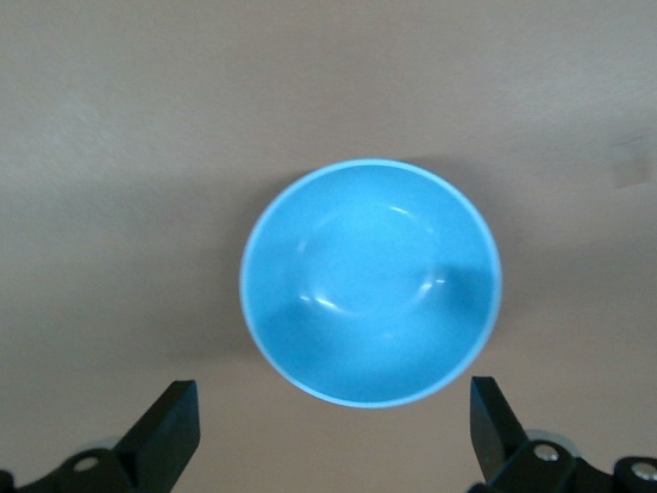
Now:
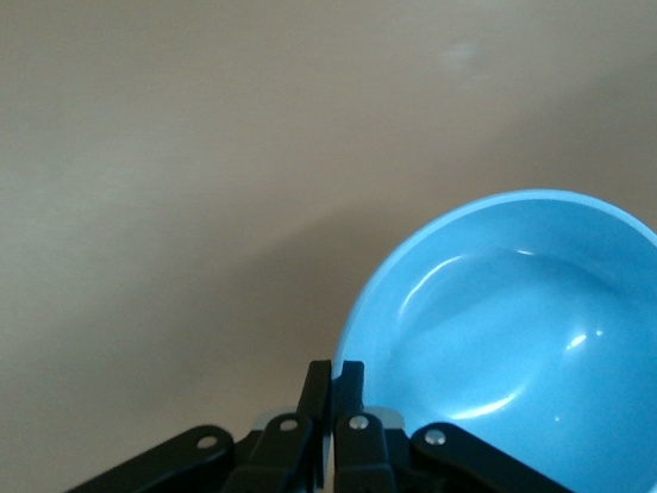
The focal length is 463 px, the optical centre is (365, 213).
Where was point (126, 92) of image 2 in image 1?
[252, 62]
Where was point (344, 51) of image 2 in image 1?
[506, 104]
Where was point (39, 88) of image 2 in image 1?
[159, 24]
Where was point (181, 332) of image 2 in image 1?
[201, 349]
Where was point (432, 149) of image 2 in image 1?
[559, 243]
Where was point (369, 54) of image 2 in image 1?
[532, 116]
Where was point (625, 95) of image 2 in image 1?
out of view
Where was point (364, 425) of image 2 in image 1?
on the gripper
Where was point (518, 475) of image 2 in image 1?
on the gripper
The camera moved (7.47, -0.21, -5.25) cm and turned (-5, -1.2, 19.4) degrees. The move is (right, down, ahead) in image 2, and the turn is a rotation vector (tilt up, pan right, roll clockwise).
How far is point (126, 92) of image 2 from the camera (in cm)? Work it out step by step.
In image 1: (252, 62)
Lens distortion: small
Corrected for the turn = (252, 62) rotated by (5, 1.2, -19.4) degrees = (207, 64)
Disparity in x = 207 - 126 = 81 px
Pixels from centre = 207 - 365 = -158 px
Depth = (focal length * move right - pixels from centre * move ahead) / disparity = (463 * 7.47 - (-158) * (-5.25)) / 81 = (3458.61 - 829.5) / 81 = 2629.11 / 81 = 32.5 cm
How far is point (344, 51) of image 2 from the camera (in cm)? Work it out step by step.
In image 1: (506, 104)
Lens distortion: small
Corrected for the turn = (506, 104) rotated by (5, 1.2, -19.4) degrees = (468, 16)
Disparity in x = 468 - 344 = 124 px
Pixels from centre = 468 - 365 = 103 px
Depth = (focal length * move right - pixels from centre * move ahead) / disparity = (463 * 7.47 - 103 * (-5.25)) / 124 = (3458.61 - (-540.75)) / 124 = 3999.36 / 124 = 32.3 cm
